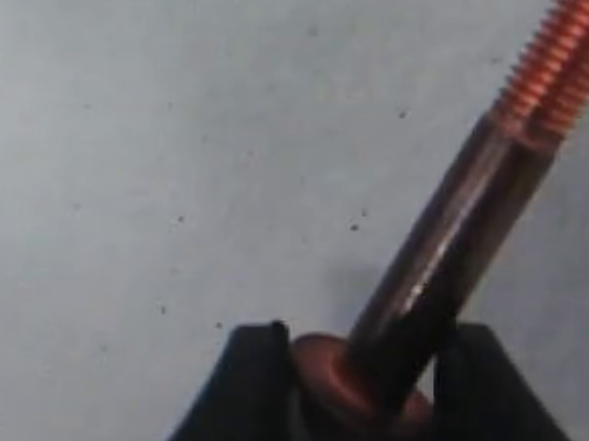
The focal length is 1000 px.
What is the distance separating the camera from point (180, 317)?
0.189m

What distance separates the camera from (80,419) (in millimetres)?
208

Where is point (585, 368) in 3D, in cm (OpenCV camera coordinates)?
(5.0, 2.5, 17.4)

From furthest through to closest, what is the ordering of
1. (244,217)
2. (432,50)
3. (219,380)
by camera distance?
1. (244,217)
2. (432,50)
3. (219,380)

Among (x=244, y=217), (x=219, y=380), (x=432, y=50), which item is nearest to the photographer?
(x=219, y=380)

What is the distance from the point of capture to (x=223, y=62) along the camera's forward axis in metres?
0.161

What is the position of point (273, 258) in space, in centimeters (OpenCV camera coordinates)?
(-0.4, 0.6, 17.8)

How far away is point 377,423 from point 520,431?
0.073 feet

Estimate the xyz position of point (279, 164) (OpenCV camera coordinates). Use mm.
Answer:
(-3, -9, 168)

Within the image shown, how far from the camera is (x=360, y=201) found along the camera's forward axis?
16.8 centimetres

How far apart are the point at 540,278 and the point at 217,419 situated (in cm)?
9.0

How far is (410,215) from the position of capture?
167mm

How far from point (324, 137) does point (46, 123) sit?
4.9cm

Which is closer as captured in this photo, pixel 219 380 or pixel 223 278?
pixel 219 380

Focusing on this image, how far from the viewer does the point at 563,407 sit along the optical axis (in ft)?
0.587

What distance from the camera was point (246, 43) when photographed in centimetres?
15.9

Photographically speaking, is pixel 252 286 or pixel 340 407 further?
pixel 252 286

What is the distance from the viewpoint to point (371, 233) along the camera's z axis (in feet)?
0.560

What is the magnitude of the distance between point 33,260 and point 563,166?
97 millimetres

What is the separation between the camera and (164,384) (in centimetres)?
19.8

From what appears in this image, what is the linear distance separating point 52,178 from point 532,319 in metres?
0.087

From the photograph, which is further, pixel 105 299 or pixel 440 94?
pixel 105 299
